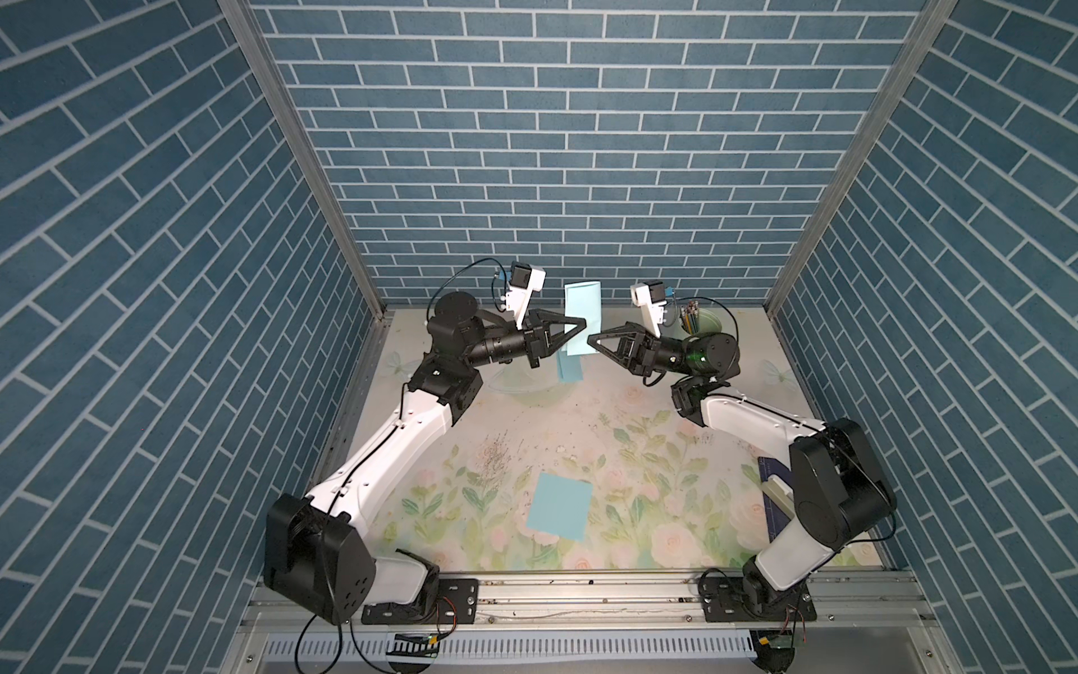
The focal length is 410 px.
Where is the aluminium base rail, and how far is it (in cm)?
(902, 600), 77.0 cm
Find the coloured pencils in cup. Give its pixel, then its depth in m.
(688, 314), 0.981 m
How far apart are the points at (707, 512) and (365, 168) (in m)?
1.062
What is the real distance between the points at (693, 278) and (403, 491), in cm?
92.7
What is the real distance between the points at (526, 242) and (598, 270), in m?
0.214
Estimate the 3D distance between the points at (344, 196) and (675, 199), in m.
0.797
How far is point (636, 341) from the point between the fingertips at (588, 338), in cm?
7.7
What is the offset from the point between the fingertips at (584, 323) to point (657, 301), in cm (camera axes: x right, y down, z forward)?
11.6, -3.5, 0.6
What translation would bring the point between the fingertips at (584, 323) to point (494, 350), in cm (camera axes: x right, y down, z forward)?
-13.4, 4.2, -4.3
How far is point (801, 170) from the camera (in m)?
0.948
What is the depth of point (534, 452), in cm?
94.3
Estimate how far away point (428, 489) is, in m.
0.888
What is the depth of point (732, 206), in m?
1.010
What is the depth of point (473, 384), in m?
0.575
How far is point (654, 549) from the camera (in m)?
0.813
